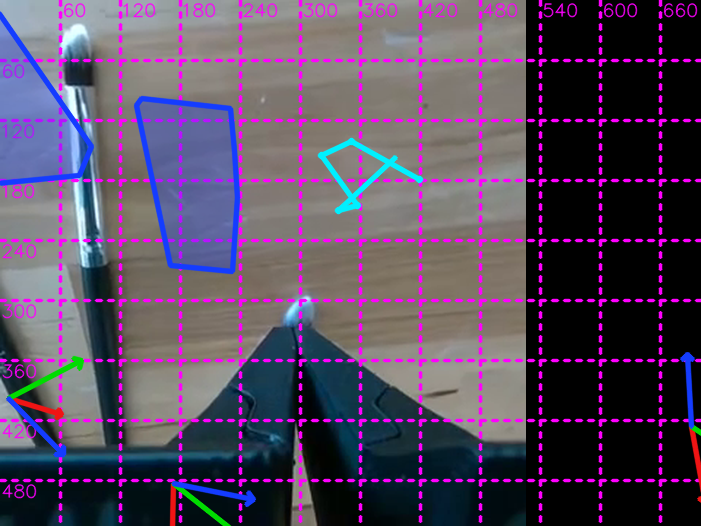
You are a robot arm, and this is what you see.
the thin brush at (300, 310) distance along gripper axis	16 mm
